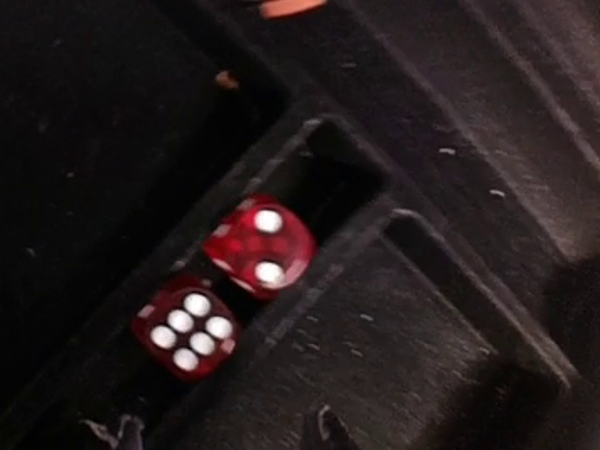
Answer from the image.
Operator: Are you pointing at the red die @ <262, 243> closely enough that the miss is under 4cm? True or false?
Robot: true
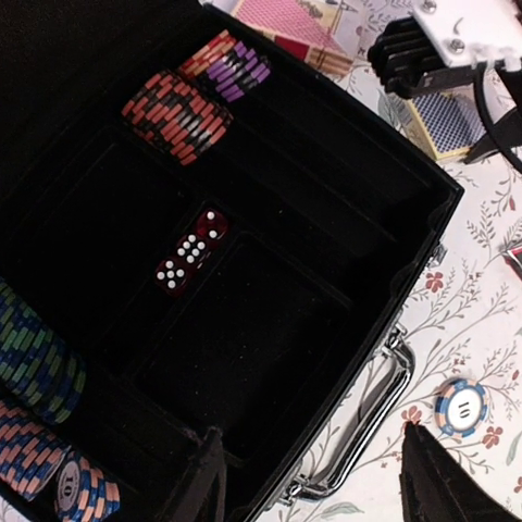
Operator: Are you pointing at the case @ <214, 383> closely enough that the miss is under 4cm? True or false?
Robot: false
